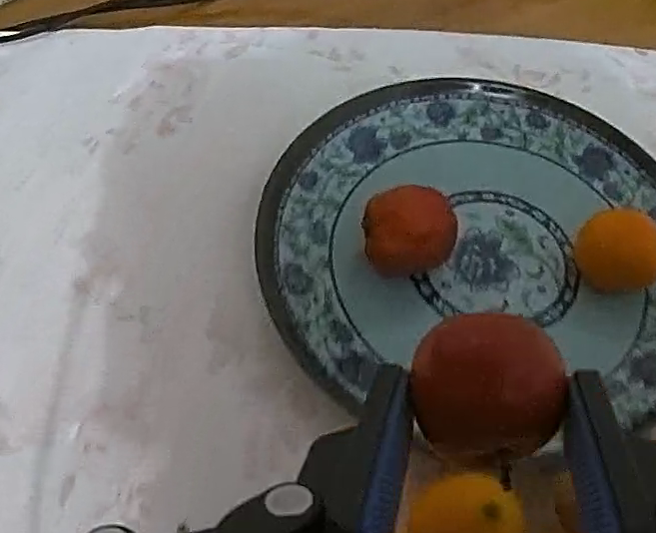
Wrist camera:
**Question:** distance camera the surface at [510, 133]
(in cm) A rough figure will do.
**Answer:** 26 cm

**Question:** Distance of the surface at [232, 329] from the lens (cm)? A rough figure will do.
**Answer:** 21 cm

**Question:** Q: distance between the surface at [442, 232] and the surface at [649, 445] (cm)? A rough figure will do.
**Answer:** 12 cm

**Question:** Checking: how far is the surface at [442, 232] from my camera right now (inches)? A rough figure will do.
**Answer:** 8 in

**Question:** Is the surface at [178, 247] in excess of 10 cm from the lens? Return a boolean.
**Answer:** true

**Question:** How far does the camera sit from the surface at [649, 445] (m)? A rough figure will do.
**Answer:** 0.08 m

